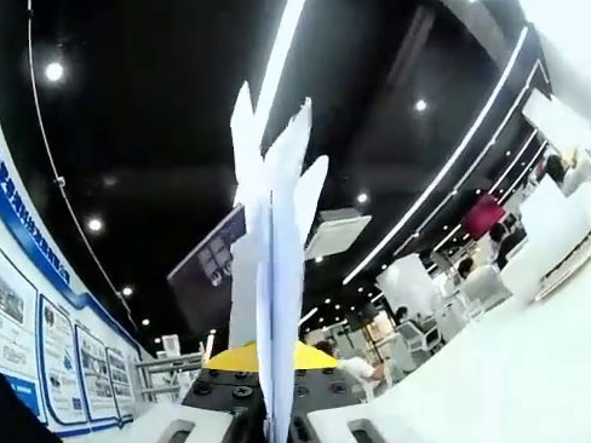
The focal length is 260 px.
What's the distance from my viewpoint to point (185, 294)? ~1.08 m
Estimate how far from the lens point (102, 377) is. ~1.98 m
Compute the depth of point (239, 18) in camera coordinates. ~1.47 m
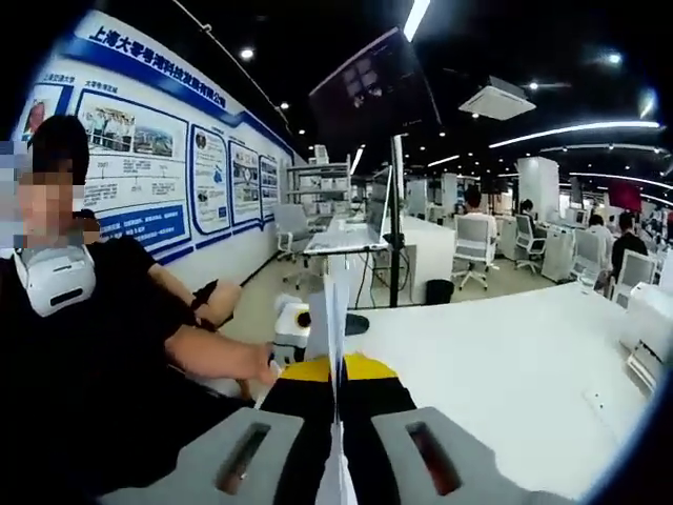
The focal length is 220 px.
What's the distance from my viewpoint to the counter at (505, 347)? ~0.34 m
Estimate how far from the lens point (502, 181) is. ~3.58 m
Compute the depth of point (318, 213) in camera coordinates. ~5.01 m
